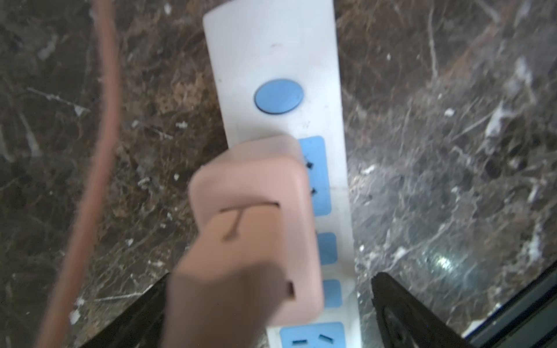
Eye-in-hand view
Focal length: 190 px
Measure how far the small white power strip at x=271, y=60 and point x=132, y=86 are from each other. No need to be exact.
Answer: approx 8 cm
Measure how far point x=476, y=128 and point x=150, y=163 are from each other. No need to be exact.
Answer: approx 20 cm
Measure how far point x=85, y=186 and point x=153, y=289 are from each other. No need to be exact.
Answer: approx 9 cm
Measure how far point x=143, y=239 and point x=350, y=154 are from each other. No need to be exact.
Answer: approx 14 cm
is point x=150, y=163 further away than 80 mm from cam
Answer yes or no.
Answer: Yes
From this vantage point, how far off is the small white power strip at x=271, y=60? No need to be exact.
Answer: 9 cm from the camera.
